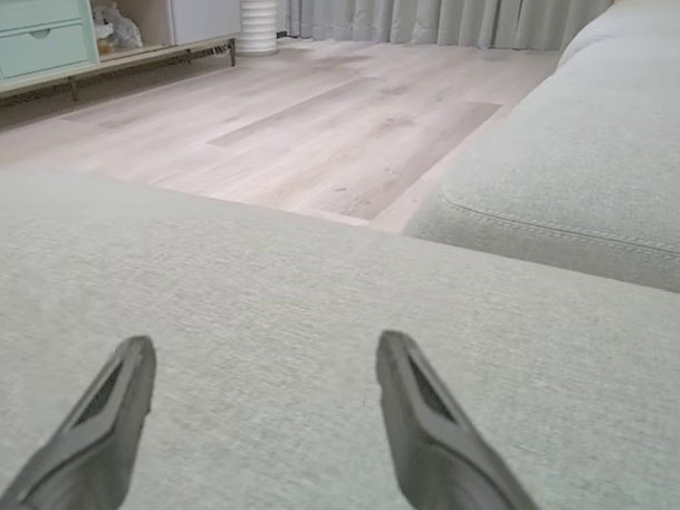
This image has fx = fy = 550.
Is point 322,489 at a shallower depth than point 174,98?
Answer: yep
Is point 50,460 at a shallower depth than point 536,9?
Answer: yep
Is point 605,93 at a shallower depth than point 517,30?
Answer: yep
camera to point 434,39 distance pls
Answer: roughly 3.61 m
